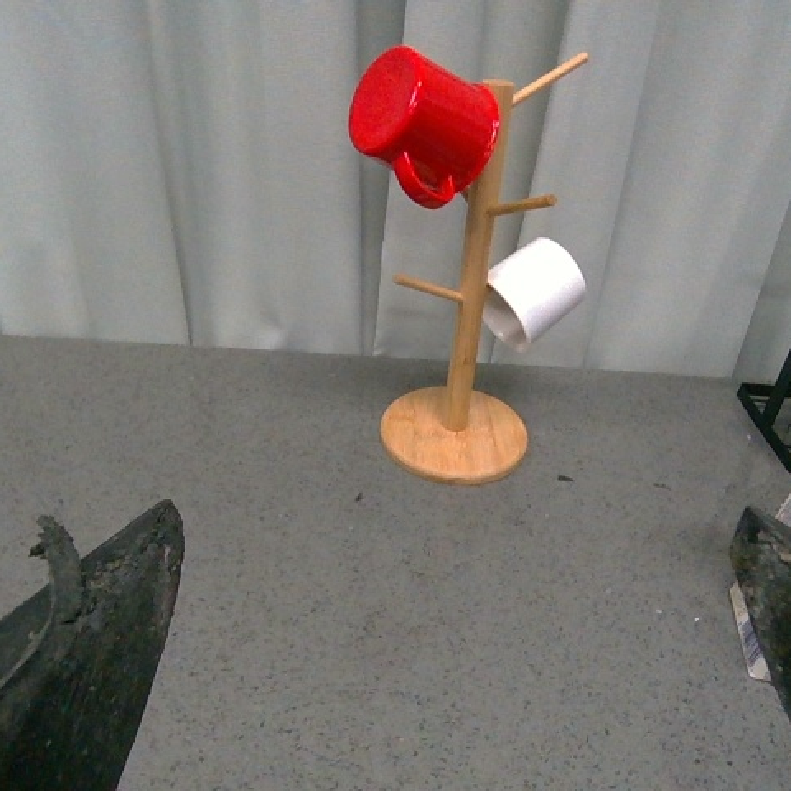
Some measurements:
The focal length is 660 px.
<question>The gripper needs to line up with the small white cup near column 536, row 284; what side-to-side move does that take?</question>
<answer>0.101 meters right or so.</answer>
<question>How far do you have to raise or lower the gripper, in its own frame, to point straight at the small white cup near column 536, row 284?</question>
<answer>Move 0.103 meters down.</answer>
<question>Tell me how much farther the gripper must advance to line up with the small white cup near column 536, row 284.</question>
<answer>About 0.398 meters, forward only.</answer>
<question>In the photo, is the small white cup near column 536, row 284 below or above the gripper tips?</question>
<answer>In the photo, the small white cup near column 536, row 284 is above the gripper tips.</answer>
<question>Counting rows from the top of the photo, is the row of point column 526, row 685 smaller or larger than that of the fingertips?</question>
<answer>The row number is larger for point column 526, row 685.</answer>
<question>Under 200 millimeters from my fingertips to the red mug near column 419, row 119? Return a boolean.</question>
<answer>false</answer>
